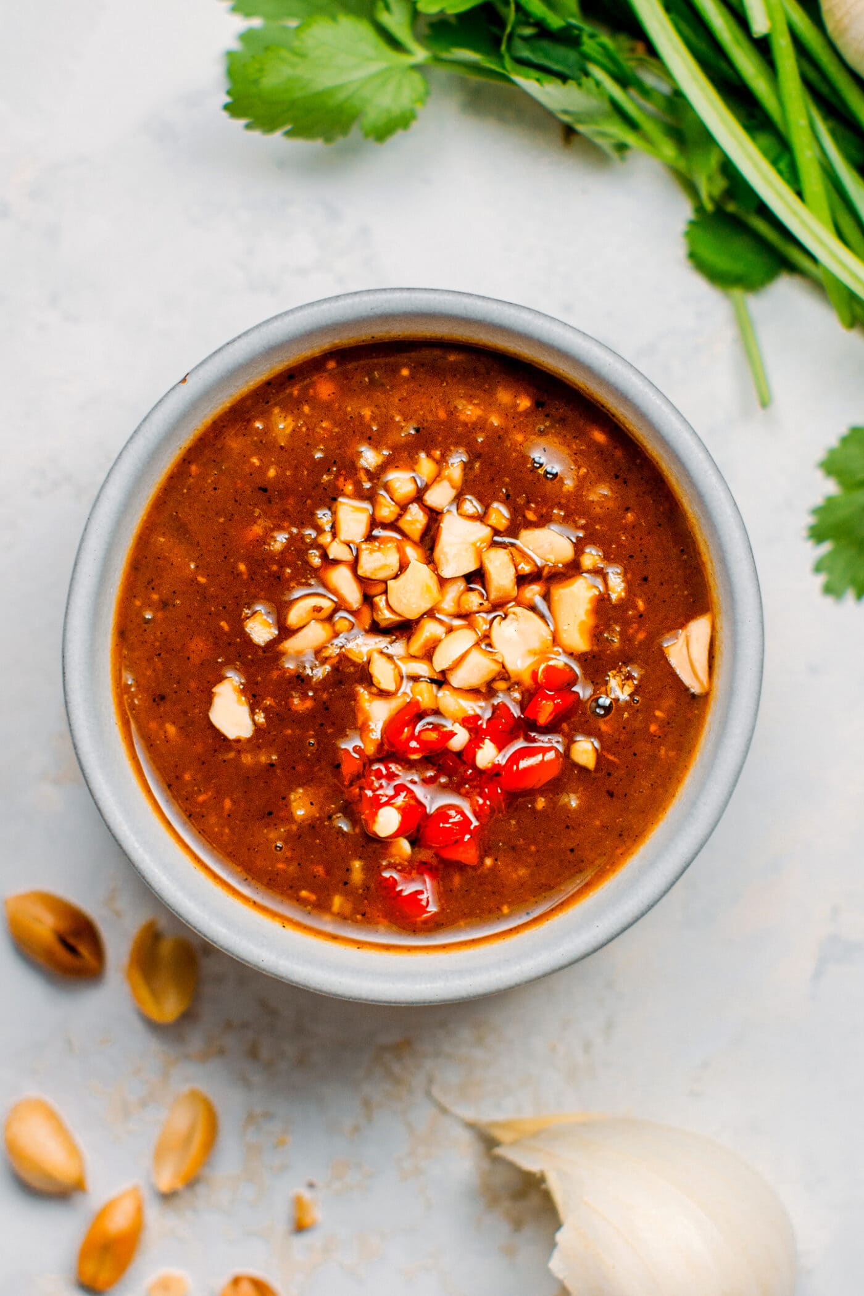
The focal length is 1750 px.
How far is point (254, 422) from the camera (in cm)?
21.5
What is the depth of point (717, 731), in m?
0.212
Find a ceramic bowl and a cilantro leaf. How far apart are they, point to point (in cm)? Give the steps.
Ceramic bowl: pixel (359, 953), depth ≈ 21.5 cm
Cilantro leaf: pixel (326, 82), depth ≈ 23.0 cm
Offset across the image ≈ 11.2 cm
Depth offset = 23.0 - 21.5 = 1.5 cm
Total distance = √(offset across the image² + depth offset²) = √(11.2² + 1.5²) = 11.3 cm
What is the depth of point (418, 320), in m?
0.212
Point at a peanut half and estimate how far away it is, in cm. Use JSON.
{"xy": [184, 1141], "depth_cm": 24.2}
